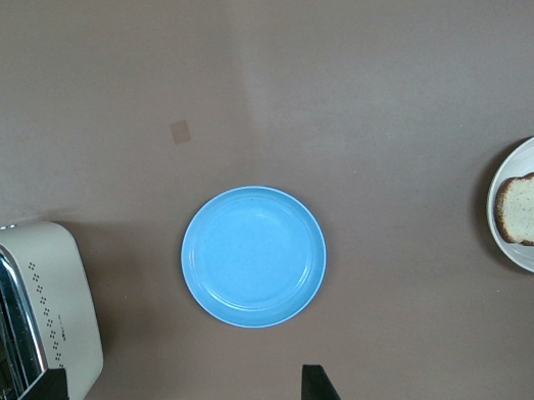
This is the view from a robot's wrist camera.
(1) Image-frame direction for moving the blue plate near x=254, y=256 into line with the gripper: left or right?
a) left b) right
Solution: a)
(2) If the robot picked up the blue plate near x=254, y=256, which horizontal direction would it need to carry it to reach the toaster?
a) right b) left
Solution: b)
